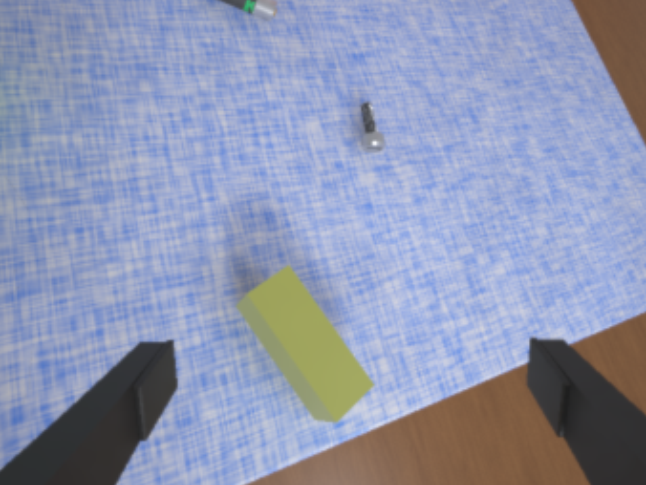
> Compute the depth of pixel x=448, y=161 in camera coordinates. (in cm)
32.4 cm
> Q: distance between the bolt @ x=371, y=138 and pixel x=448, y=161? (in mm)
67 mm
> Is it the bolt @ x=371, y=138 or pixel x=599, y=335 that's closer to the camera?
the bolt @ x=371, y=138
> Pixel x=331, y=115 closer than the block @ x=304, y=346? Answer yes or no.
no
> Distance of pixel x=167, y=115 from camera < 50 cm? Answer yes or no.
yes
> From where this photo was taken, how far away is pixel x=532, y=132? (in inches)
14.2 in
